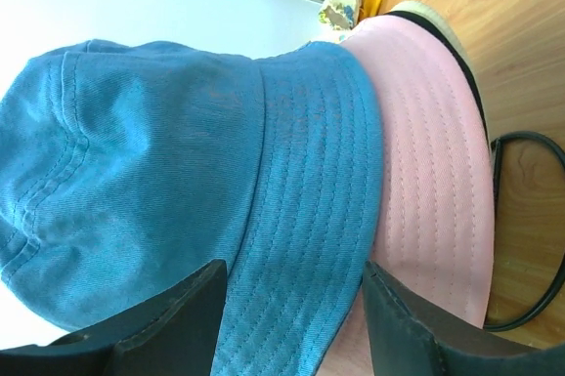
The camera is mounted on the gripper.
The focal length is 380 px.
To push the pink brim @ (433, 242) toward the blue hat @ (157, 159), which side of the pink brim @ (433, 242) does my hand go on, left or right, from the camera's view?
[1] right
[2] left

[1]

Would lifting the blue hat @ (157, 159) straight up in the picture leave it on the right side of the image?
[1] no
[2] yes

[1]

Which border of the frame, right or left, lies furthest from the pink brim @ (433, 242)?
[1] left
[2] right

[1]

